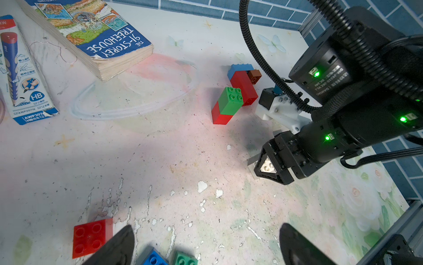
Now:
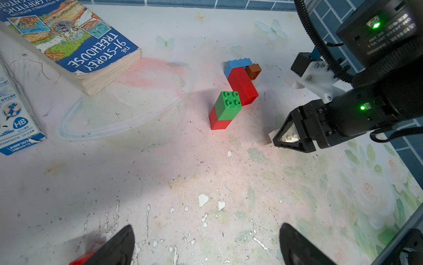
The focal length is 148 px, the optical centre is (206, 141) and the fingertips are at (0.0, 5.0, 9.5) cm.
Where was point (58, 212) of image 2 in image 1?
[64, 183]
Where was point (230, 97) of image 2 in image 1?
[234, 93]
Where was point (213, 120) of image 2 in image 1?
[215, 115]
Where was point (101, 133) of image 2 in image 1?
[111, 115]
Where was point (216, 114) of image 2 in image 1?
[219, 108]
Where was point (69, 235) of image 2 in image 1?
[73, 205]
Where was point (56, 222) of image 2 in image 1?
[61, 191]
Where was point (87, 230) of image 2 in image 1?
[90, 203]
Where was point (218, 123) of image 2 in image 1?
[220, 118]
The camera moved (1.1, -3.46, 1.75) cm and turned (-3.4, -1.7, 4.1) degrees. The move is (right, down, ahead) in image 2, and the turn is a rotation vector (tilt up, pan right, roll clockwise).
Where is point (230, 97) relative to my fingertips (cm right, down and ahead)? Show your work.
Same point in image 1: (234, 93)
Lens distortion: small
Corrected for the turn = (234, 93) rotated by (3.4, 1.7, -4.1) degrees = (235, 81)
Parallax in y = 81 - 97 = -16 px
Pixels from centre = 81 - 141 = -60 px
Depth = (focal length * move down - pixels from centre * move ahead) / parallax = (148 * (-3.46) - (-60) * 1.75) / (-16) = (-512.08 - (-105)) / (-16) = -407.08 / (-16) = 25.4 cm
Right of the camera: about 4.1 cm
Down from the camera: about -7.0 cm
From the fingertips = (right, down, depth) - fingertips = (4.1, -7.0, 25.4) - (0.0, 5.0, 9.5) = (4.1, -12.0, 15.9) cm
If I closed now, would that point be between the fingertips? no
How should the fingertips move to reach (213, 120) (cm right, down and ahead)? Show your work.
Same point in image 1: (215, 115)
Lens distortion: small
Corrected for the turn = (215, 115) rotated by (3.4, 1.7, -4.1) degrees = (217, 105)
Parallax in y = 105 - 120 = -15 px
Pixels from centre = 105 - 141 = -36 px
Depth = (focal length * move down - pixels from centre * move ahead) / parallax = (148 * (-3.46) - (-36) * 1.75) / (-15) = (-512.08 - (-63)) / (-15) = -449.08 / (-15) = 29.9 cm
Right of the camera: about 1.4 cm
Down from the camera: about -4.0 cm
From the fingertips = (right, down, depth) - fingertips = (1.4, -4.0, 29.9) - (0.0, 5.0, 9.5) = (1.4, -9.0, 20.4) cm
If I closed now, would that point be between the fingertips? no
